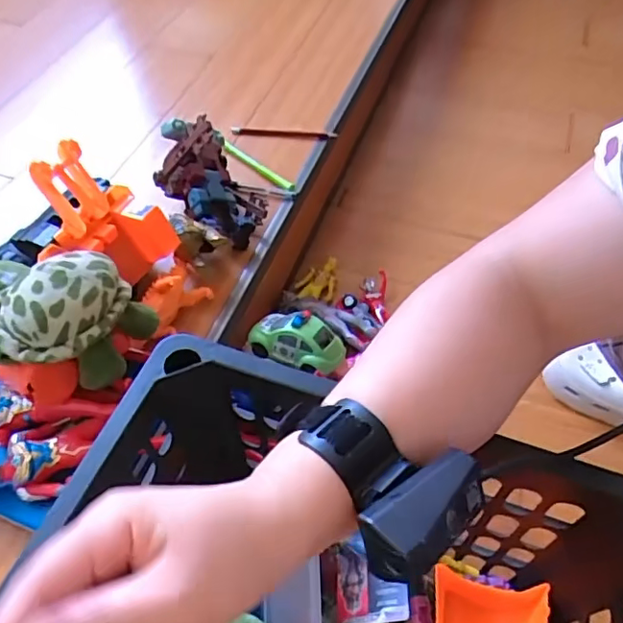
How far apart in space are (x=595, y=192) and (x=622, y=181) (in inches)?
0.97

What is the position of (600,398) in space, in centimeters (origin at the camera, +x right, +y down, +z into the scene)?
(32.4, 9.9, 63.0)

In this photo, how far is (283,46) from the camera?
98.0 centimetres

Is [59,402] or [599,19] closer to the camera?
[59,402]

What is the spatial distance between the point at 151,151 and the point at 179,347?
45.0 centimetres

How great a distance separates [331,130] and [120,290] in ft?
1.44

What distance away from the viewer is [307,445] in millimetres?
276

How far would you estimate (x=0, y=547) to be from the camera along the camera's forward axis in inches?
17.37

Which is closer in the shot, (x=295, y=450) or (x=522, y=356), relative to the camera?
(x=295, y=450)

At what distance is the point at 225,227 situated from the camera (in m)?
0.64

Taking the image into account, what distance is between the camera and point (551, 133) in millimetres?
973

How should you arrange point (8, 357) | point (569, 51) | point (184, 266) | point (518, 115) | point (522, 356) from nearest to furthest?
point (522, 356), point (8, 357), point (184, 266), point (518, 115), point (569, 51)

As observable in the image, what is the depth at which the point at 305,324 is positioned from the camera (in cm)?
58.9

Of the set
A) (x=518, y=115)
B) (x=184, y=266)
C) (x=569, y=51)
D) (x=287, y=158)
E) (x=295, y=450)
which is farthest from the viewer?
(x=569, y=51)

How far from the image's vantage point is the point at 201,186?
0.64 m

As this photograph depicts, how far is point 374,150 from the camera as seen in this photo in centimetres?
97.0

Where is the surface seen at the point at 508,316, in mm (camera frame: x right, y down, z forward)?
(107, 3, 308)

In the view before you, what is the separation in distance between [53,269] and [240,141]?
440mm

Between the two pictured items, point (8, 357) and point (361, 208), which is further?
point (361, 208)

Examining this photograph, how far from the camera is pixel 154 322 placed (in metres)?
0.51

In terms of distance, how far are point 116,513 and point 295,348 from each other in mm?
372

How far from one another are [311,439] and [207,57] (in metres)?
0.79

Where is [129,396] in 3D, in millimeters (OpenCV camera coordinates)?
(-119, 56, 360)
